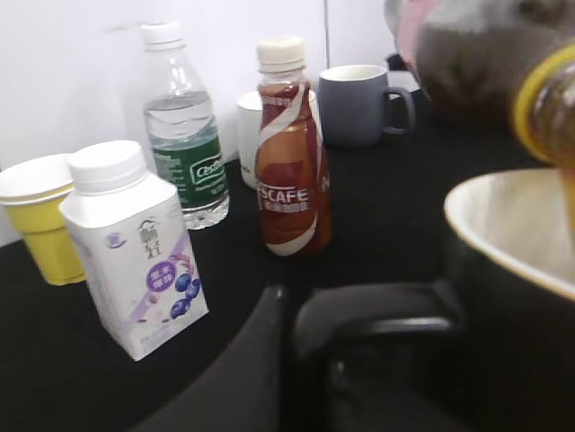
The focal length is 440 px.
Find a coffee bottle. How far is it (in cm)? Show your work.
Pixel: (289, 153)
Edges: (279, 41), (299, 254)
Span in the image = sqrt((299 - 279)**2 + (254 - 41)**2) = 214 px
Real span ~ 15.2 cm
Distance from the camera = focal length * real span / span in the image = 440 * 15.2 / 214 = 31.3 cm
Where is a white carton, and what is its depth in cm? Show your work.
Pixel: (136, 244)
Edges: (98, 144), (169, 339)
Span in the image = sqrt((169 - 98)**2 + (339 - 144)**2) = 208 px
Real span ~ 12.4 cm
Distance from the camera = focal length * real span / span in the image = 440 * 12.4 / 208 = 26.2 cm
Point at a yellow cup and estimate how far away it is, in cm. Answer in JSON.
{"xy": [36, 217], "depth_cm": 30.7}
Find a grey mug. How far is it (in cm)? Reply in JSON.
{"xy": [355, 103], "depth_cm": 50.6}
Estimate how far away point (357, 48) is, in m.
0.638
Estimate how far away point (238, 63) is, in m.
0.510
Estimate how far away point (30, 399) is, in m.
0.244
